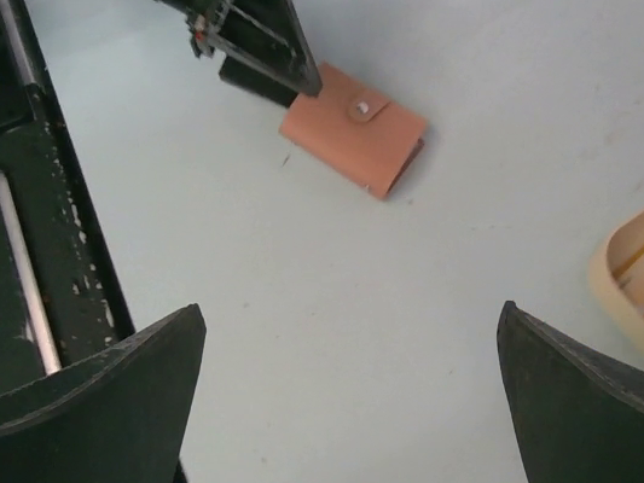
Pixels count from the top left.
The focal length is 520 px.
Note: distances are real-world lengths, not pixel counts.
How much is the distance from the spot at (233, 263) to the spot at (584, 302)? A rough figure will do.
11 in
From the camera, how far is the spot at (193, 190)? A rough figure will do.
18 in
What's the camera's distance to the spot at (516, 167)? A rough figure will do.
18 in
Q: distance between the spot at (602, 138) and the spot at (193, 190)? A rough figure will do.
14 in
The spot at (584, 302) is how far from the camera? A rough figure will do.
16 in
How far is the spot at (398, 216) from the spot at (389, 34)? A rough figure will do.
8 in
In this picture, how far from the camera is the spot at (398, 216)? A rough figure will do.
17 in
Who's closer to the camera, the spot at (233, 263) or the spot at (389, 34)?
the spot at (233, 263)
